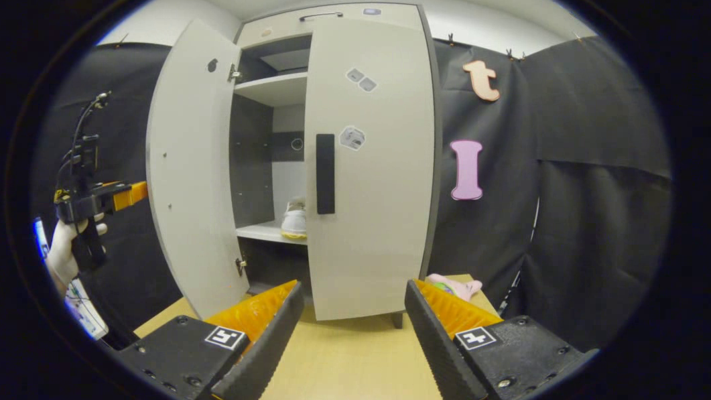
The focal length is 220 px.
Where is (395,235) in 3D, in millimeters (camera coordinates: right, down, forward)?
(76, 75, 393)

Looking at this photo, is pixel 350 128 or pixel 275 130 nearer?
pixel 350 128

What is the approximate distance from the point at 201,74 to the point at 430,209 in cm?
56.0

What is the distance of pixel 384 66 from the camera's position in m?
0.317

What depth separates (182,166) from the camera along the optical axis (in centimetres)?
30.0

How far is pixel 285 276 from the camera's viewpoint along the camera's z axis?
62.9cm

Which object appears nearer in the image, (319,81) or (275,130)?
(319,81)

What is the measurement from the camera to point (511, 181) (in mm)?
783

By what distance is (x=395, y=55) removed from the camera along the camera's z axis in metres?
0.311

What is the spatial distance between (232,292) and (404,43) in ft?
2.516

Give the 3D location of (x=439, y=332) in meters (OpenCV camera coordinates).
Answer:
(0.040, 0.070, 0.077)

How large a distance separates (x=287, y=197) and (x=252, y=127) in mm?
297

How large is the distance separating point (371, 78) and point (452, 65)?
2.481ft

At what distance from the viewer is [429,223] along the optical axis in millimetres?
390

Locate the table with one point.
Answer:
(349, 370)

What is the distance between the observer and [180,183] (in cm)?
30.0

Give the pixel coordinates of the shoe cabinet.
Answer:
[282,25]

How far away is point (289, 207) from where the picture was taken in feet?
1.586

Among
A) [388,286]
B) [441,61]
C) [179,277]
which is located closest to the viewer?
[179,277]
